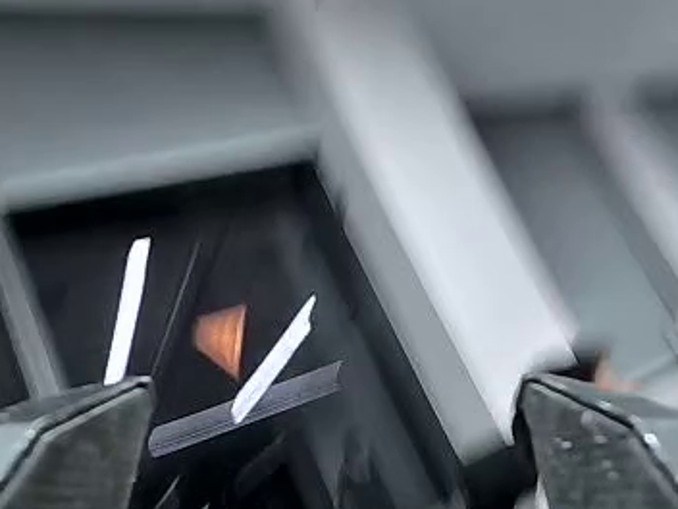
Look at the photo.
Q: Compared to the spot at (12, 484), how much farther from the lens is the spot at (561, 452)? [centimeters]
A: Roughly 2.3 centimeters farther from the camera.
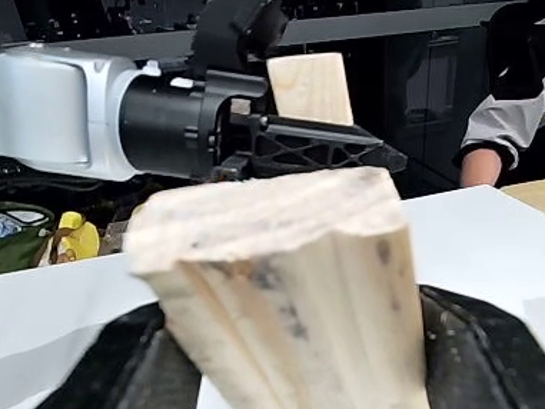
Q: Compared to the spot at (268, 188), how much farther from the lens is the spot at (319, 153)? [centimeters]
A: Roughly 13.9 centimeters farther from the camera.
